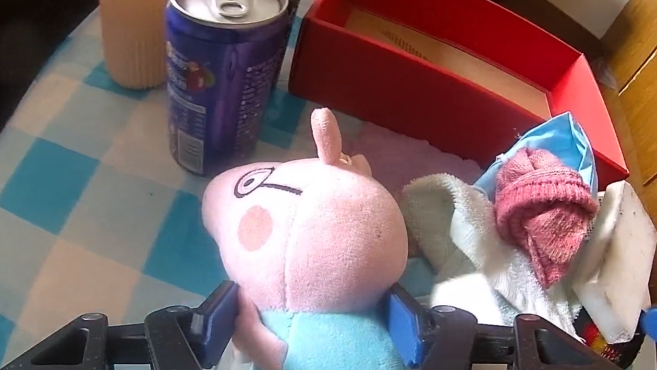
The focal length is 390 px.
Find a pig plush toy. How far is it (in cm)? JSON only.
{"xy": [309, 236], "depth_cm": 12.5}
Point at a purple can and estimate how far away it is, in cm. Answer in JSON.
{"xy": [226, 24], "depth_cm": 13.5}
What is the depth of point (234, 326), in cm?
12.3
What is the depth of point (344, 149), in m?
0.261
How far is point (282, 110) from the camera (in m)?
0.267
